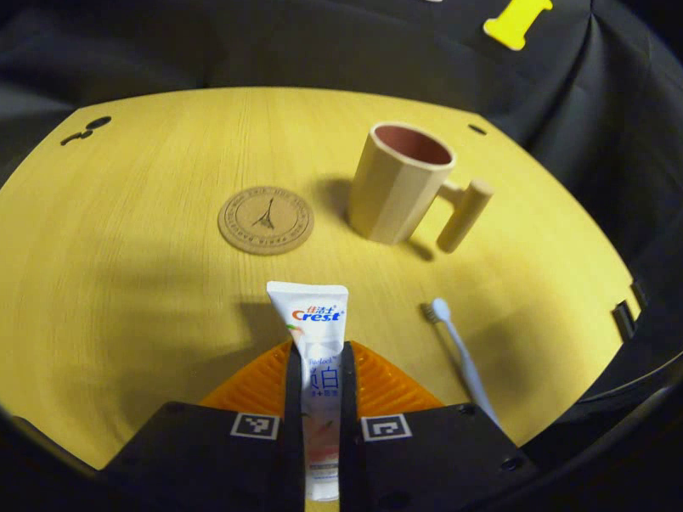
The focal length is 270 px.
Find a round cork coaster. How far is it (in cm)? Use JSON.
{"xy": [267, 217], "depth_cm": 25.9}
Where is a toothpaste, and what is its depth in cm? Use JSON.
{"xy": [312, 304], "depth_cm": 12.7}
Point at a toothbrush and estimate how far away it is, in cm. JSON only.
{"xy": [437, 311], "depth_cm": 20.6}
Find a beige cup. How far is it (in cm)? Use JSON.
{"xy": [406, 162], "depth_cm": 19.1}
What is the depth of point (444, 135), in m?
0.512
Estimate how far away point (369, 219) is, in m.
0.249
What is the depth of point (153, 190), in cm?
25.9
